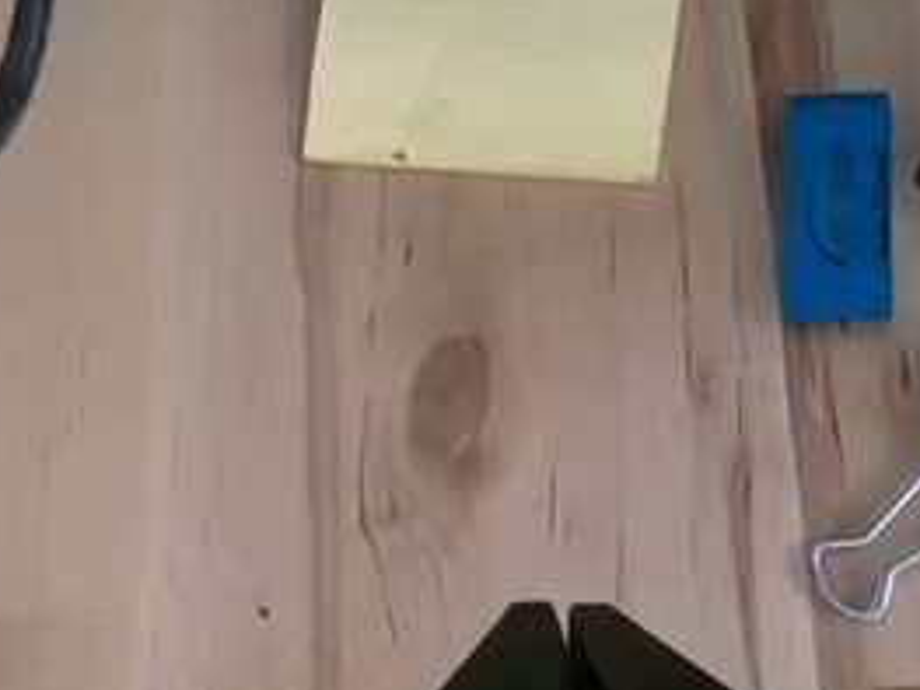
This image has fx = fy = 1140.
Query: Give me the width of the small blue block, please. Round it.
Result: about 0.02 m
